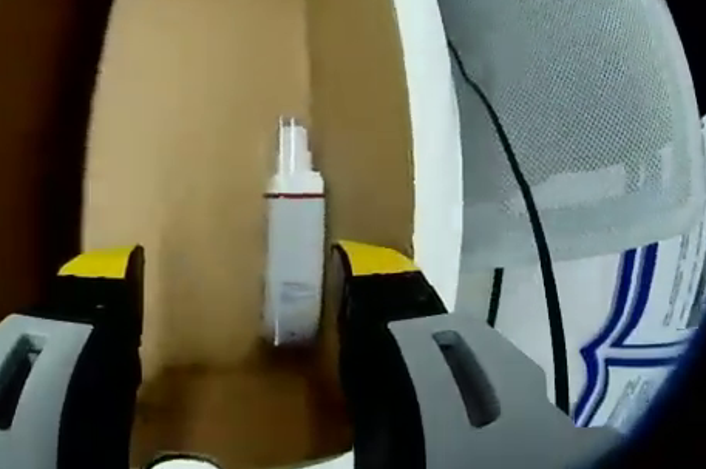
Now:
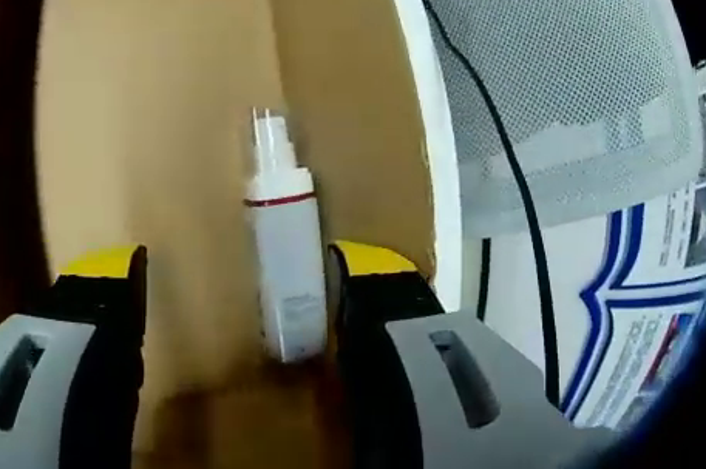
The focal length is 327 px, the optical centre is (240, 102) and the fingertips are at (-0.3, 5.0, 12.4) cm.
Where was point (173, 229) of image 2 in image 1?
[197, 222]
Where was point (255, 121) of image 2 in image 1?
[281, 128]
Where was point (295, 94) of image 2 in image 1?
[319, 112]
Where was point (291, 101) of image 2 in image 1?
[314, 116]
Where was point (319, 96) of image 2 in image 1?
[338, 113]
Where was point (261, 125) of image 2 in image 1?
[286, 132]
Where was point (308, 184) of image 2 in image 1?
[319, 186]
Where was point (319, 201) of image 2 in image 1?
[326, 203]
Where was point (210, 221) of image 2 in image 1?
[230, 213]
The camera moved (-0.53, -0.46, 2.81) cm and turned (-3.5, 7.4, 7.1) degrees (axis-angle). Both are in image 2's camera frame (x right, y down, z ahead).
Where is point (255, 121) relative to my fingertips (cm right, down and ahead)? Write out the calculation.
In image 1: (281, 128)
Lens distortion: too large to triangulate
Depth: about 14.2 cm
Right of the camera = (x - centre x) * depth / focal length = (255 - 240) * 14.2 / 327 = 0.7 cm
Down from the camera = (y - centre y) * depth / focal length = (121 - 102) * 14.2 / 327 = 0.8 cm
Offset = (right, down, depth) - fingertips = (0.7, 0.8, 14.2) - (-0.3, 5.0, 12.4) = (1.0, -4.2, 1.8) cm
Between the fingers? no
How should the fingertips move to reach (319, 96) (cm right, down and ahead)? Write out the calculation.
In image 1: (338, 113)
Lens distortion: too large to triangulate
Depth: about 13.3 cm
Right of the camera = (x - centre x) * depth / focal length = (319 - 240) * 13.3 / 327 = 3.2 cm
Down from the camera = (y - centre y) * depth / focal length = (96 - 102) * 13.3 / 327 = -0.2 cm
Offset = (right, down, depth) - fingertips = (3.2, -0.2, 13.3) - (-0.3, 5.0, 12.4) = (3.5, -5.2, 0.9) cm
Between the fingers? no
